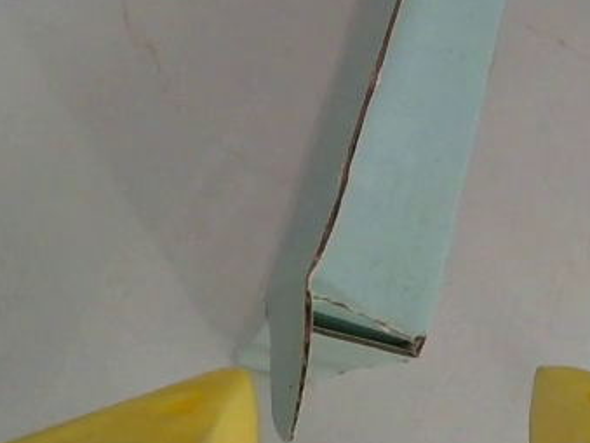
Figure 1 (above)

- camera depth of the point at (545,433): 3.4in
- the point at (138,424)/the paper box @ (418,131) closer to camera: the point at (138,424)
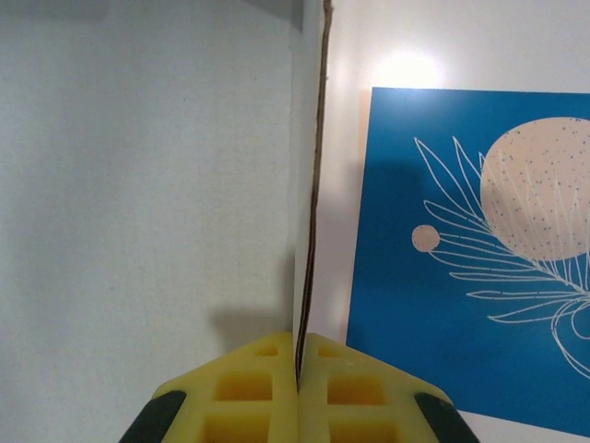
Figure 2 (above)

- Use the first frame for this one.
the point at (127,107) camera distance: 11.1in
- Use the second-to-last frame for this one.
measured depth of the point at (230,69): 11.5in
